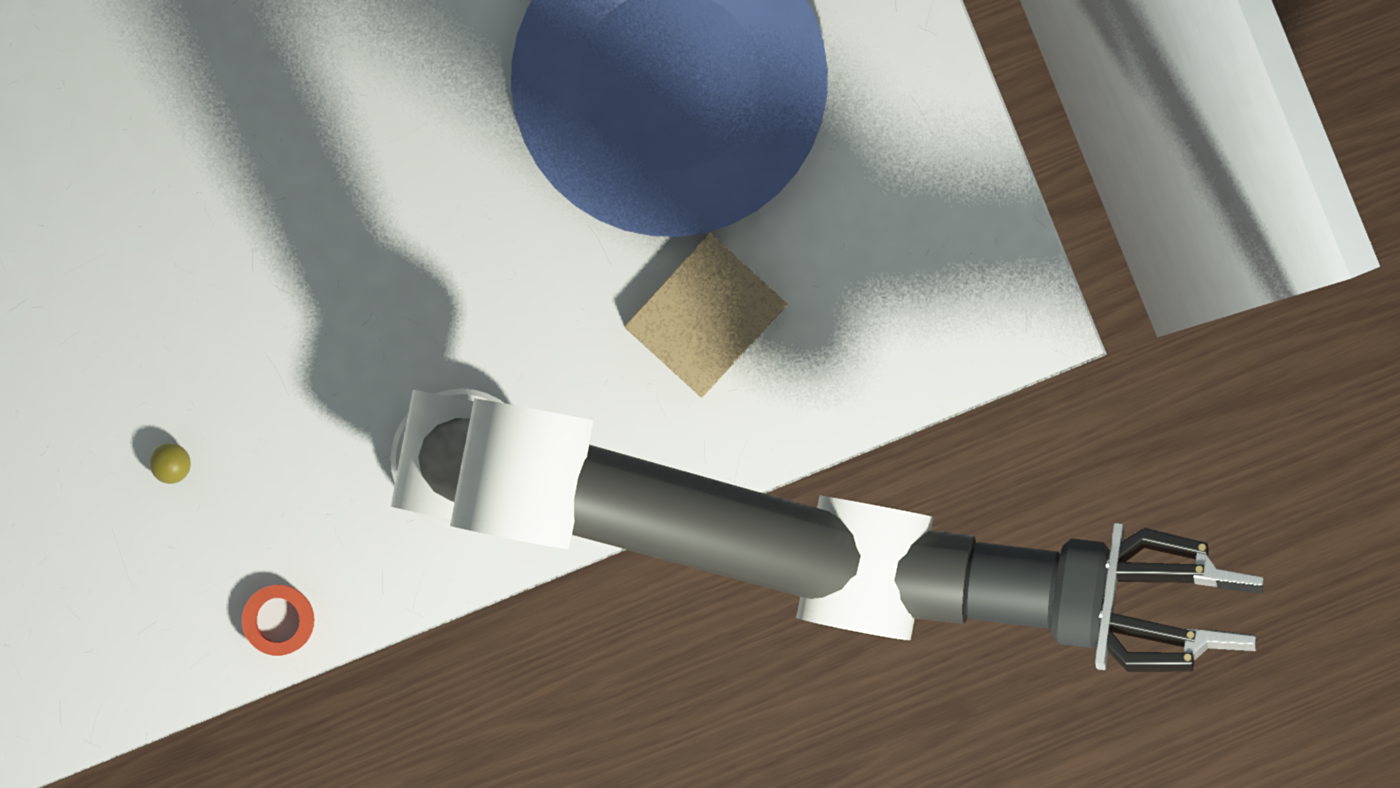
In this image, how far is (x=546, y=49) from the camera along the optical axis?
367.5 centimetres

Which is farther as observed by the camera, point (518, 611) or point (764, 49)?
point (518, 611)

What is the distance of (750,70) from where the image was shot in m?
3.684

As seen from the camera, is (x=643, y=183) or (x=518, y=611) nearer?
(x=643, y=183)

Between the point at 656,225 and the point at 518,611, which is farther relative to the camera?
the point at 518,611

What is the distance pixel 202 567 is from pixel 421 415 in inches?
9.46

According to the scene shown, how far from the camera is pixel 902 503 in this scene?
4621 mm

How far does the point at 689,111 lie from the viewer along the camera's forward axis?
368.3cm

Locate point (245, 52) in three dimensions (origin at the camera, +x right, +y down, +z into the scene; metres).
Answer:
(-0.327, -0.246, 3.687)

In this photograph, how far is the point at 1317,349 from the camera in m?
4.624

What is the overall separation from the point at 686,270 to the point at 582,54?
175mm

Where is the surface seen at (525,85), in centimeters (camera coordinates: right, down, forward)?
(-12.5, -22.1, 367.1)

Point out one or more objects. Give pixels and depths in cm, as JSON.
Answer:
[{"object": "plate", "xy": [669, 105], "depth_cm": 368.3}, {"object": "box", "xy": [705, 315], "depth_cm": 365.7}]

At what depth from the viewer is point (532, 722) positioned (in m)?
4.617

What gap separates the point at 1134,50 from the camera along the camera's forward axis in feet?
12.875

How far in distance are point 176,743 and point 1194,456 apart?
3.127ft

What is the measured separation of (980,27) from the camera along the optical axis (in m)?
4.628

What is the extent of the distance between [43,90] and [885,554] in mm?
749
